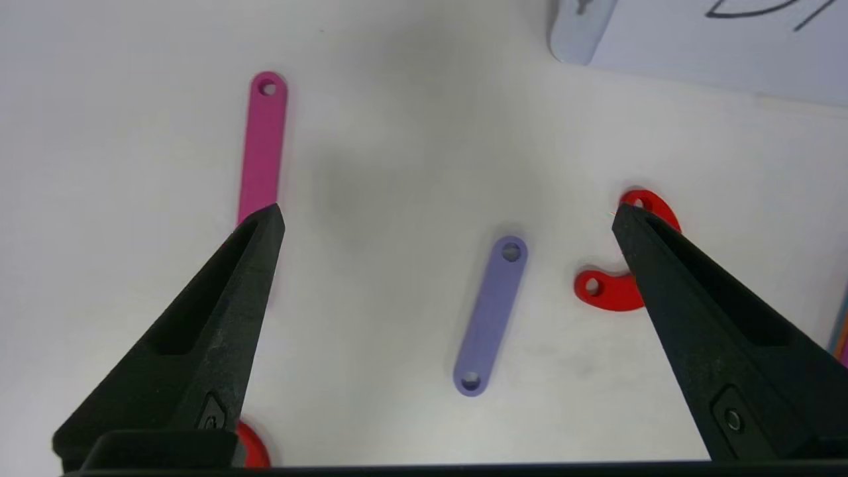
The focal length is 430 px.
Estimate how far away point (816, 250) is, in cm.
23.8
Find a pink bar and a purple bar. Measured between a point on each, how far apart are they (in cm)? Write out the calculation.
Pink bar: at (266, 103), depth ≈ 22.6 cm
Purple bar: at (507, 257), depth ≈ 23.1 cm
Difference across the image ≈ 15.3 cm
Depth difference = 23.1 - 22.6 = 0.5 cm
Total distance = sqrt(difference across the image^2 + depth difference^2) = sqrt(15.3^2 + 0.5^2) = 15.3 cm
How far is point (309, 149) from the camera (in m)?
0.234
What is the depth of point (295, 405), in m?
0.231
